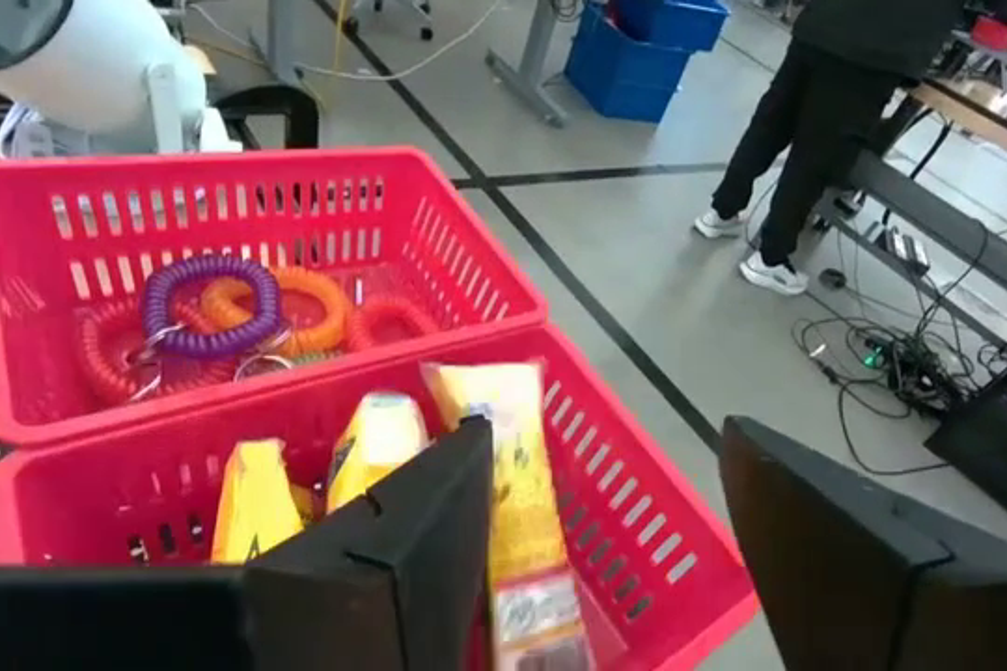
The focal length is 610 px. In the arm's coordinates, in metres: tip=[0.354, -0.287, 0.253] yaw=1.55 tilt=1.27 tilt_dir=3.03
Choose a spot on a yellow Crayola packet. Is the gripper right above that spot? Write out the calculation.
Yellow Crayola packet: at (256, 509)
Spot straight below the gripper: (495, 642)
Offset right in the image ≈ -0.064 m
Offset up in the image ≈ 0.012 m
Image right, in the arm's axes = (cos(yaw), sin(yaw)) = (cos(1.55), sin(1.55)) = (0.021, 1.000)
Image up, in the arm's axes = (-sin(yaw), cos(yaw)) = (-1.000, 0.021)
Move = offset right × image right + offset up × image up = -0.064 × (0.021, 1.000) + 0.012 × (-1.000, 0.021) = (-0.013, -0.064) m
Target = tip + move = (0.354, -0.287) + (-0.013, -0.064) = (0.341, -0.351) m
Length of the move = √((-0.013)² + (-0.064)²) = 0.065 m
Lined up (within 0.02 m)? 0.065 ≥ 0.02, so no
